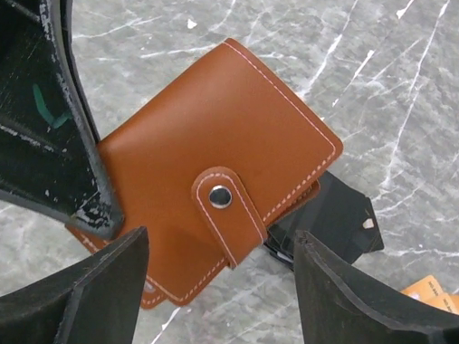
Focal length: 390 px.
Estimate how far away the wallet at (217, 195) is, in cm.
16.8
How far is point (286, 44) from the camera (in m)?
0.44
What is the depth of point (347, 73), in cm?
43.8
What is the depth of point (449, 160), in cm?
41.8
